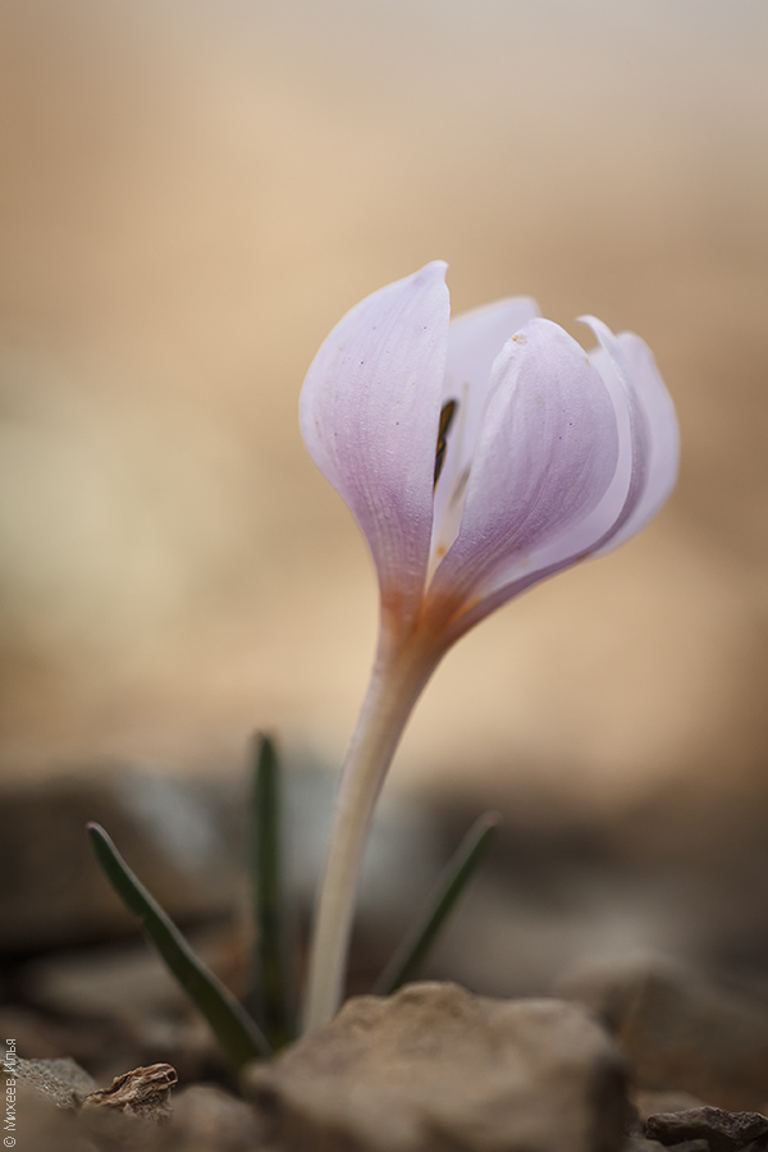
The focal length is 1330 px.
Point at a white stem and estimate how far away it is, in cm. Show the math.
Pixel: (355, 818)
Endpoints: (309, 1025), (401, 649)
Apparent size = sqrt((401 - 309)^2 + (1025 - 649)^2) = 387 px
True size ≈ 3.9 cm
Depth = focal length * true size / apparent size = 1330 * 3.9 / 387 = 13.4 cm
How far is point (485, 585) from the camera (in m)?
0.13
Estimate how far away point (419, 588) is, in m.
0.13
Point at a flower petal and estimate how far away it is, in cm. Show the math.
Pixel: (385, 420)
Endpoints: (385, 597), (391, 284)
Apparent size = sqrt((391 - 385)^2 + (597 - 284)^2) = 313 px
True size ≈ 2.8 cm
Depth = focal length * true size / apparent size = 1330 * 2.8 / 313 = 11.9 cm
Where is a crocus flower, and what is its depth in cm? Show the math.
Pixel: (465, 498)
Endpoints: (311, 1025), (531, 304)
Apparent size = sqrt((531 - 311)^2 + (1025 - 304)^2) = 754 px
True size ≈ 7.0 cm
Depth = focal length * true size / apparent size = 1330 * 7.0 / 754 = 12.3 cm
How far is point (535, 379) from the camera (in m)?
0.12
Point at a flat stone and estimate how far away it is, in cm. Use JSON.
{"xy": [55, 1080], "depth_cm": 11.5}
